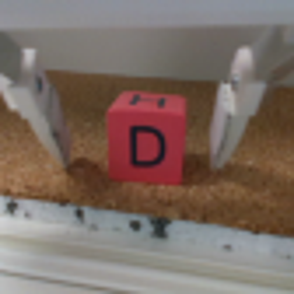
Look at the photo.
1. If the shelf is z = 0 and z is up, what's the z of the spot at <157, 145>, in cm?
1.9
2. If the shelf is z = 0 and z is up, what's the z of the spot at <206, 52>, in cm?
2.8
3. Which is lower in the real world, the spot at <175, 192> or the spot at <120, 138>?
spot at <175, 192>
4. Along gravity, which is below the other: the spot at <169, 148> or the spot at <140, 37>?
spot at <169, 148>
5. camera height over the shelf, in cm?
7.7
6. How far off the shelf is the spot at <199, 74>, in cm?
0.0
